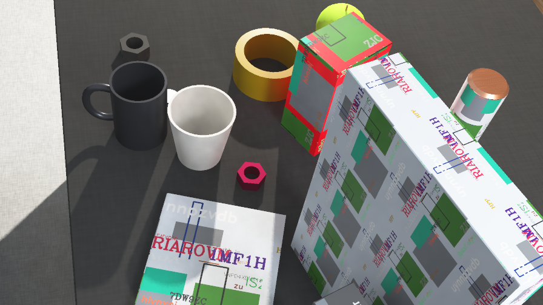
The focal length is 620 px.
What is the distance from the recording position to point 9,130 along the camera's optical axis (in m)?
1.85

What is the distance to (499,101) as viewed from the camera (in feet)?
2.52

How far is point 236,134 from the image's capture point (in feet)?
2.77

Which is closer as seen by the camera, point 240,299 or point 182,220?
point 240,299

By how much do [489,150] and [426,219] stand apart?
45.2 cm

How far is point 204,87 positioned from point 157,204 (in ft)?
0.51

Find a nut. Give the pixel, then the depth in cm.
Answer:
(134, 42), 91.0 cm

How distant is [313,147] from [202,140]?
0.17m

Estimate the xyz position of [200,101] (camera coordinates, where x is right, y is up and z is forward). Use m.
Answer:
(-0.089, 0.064, 0.790)

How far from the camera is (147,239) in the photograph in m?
0.73

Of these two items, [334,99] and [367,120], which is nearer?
[367,120]

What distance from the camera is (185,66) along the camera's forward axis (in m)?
0.91

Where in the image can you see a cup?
(200, 119)

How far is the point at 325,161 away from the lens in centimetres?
60.0

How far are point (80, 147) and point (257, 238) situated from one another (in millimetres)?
260

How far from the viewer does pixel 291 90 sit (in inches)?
31.57

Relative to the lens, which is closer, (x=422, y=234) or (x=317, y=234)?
(x=422, y=234)

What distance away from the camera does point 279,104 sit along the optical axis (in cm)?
88.7

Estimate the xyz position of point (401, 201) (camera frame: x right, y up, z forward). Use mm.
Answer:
(105, -40, 502)
